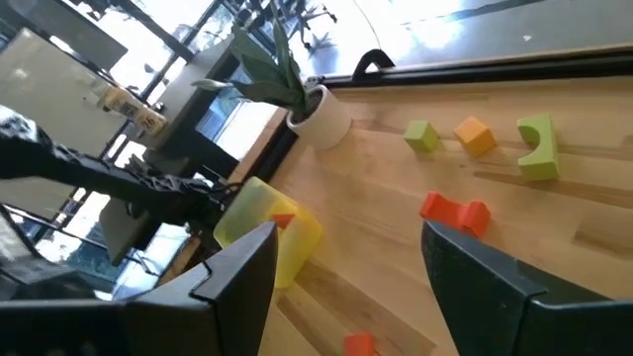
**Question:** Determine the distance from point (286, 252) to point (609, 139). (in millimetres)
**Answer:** 379 mm

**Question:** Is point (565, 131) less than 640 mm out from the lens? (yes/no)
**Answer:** yes

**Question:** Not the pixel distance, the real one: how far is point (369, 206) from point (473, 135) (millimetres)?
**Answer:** 163 mm

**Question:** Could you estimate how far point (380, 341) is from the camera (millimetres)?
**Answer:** 337 mm

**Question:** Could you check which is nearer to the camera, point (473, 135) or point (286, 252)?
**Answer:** point (473, 135)

